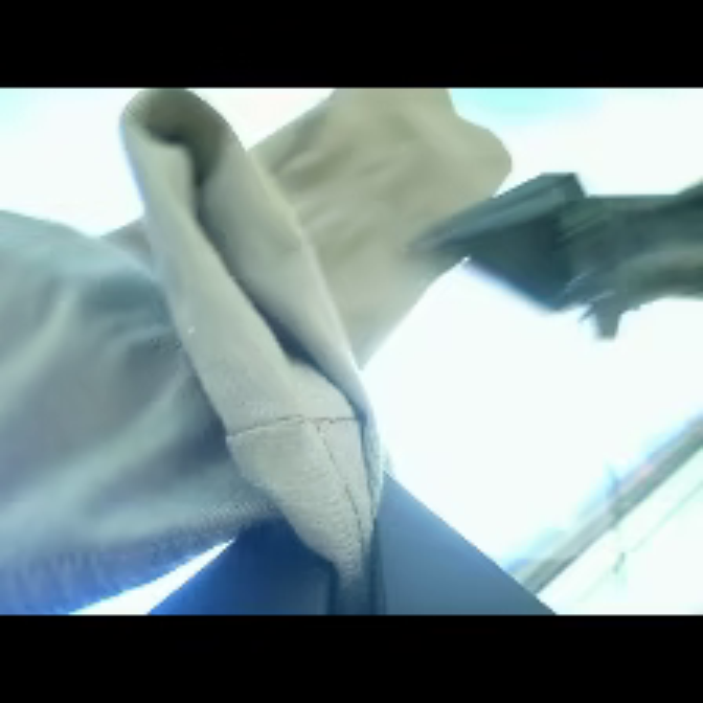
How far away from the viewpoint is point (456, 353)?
560mm

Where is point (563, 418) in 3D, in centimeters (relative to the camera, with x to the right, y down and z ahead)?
(19.3, 4.5, 61.9)

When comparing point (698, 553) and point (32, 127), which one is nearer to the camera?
point (32, 127)

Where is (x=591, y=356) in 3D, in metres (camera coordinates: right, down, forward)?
(0.226, -0.006, 0.647)

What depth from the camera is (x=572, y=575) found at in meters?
0.599

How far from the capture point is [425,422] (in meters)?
0.536

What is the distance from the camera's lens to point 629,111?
74.1cm

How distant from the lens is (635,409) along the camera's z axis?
677 mm

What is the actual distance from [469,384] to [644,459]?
22.2cm

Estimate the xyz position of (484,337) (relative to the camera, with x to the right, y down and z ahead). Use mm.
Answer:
(120, -20, 578)

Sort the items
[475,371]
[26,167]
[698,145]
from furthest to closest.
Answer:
1. [698,145]
2. [475,371]
3. [26,167]

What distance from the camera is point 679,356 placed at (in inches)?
28.65

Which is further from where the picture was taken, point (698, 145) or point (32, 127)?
point (698, 145)

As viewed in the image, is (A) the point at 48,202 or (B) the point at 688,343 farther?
(B) the point at 688,343

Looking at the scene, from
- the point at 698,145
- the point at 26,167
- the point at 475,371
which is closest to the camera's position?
the point at 26,167

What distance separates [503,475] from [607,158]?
335mm

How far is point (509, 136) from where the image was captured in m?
0.637

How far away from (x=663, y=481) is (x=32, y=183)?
57.8 centimetres

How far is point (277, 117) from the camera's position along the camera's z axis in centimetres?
50.5

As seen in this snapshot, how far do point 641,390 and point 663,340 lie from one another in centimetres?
6.4

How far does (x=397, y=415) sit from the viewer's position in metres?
0.523

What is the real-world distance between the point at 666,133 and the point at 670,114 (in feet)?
0.084

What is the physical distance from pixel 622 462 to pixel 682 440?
0.096 metres
